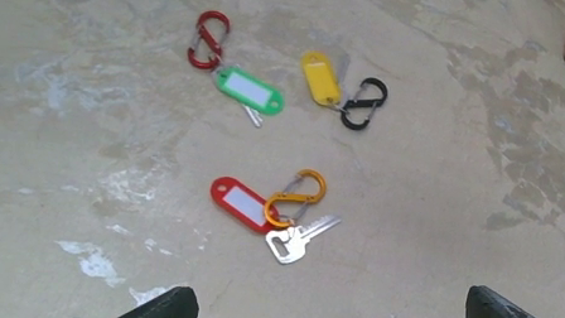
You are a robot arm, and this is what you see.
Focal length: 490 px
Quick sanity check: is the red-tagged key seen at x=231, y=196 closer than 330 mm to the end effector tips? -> yep
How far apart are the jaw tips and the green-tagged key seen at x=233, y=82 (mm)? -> 240 mm
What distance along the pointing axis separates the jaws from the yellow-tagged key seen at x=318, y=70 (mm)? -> 247 mm
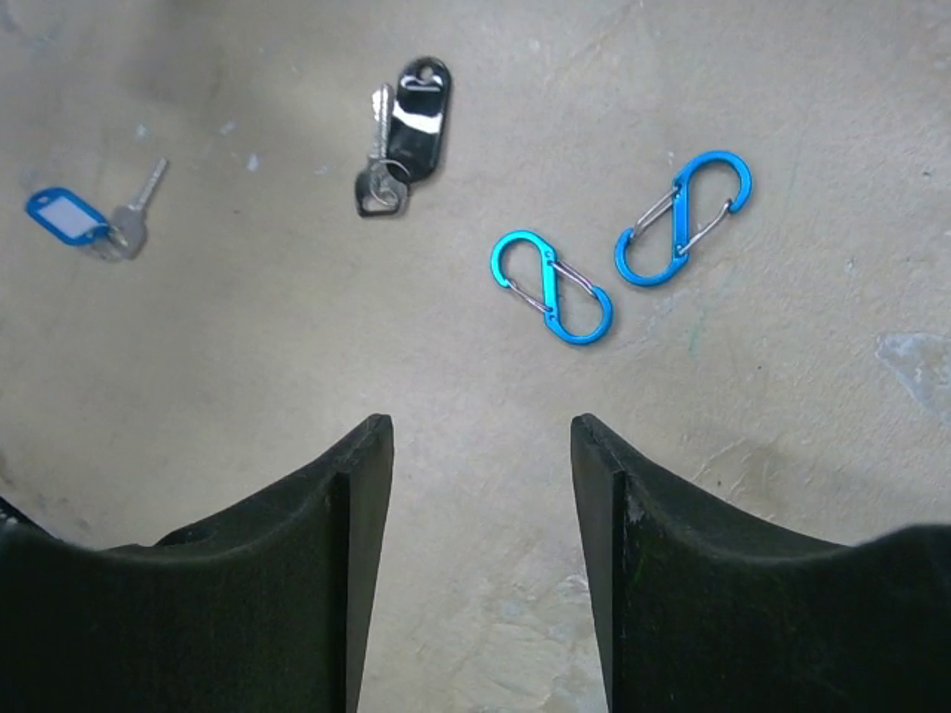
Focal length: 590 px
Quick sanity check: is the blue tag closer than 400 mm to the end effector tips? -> yep
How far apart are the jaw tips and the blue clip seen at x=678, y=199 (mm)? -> 105 mm
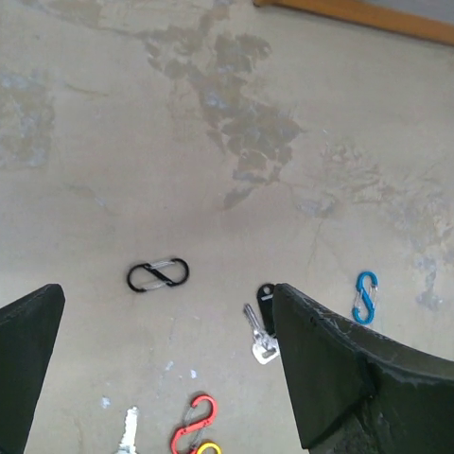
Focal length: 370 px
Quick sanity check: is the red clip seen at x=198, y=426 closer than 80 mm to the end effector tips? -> nope
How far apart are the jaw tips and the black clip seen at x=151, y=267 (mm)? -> 148 mm
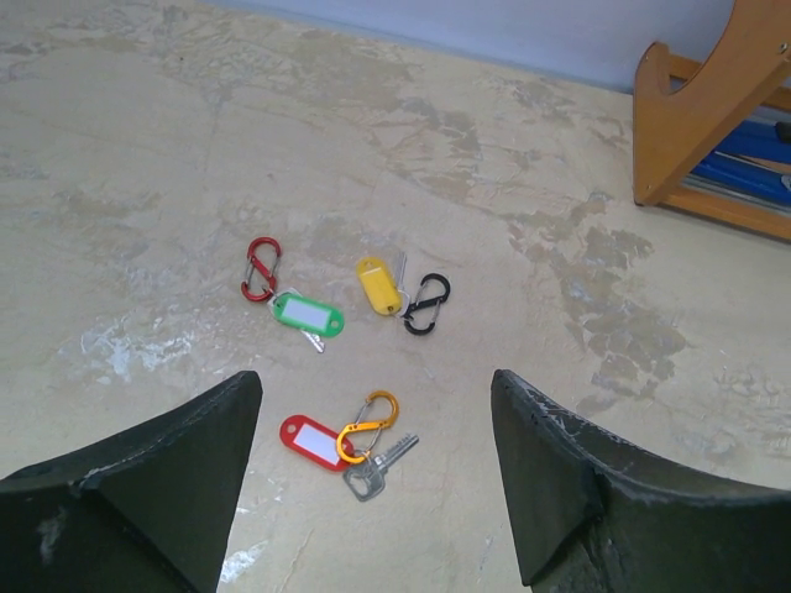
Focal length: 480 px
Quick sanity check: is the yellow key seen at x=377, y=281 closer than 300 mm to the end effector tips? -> yep
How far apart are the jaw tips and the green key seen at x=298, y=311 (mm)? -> 193 mm
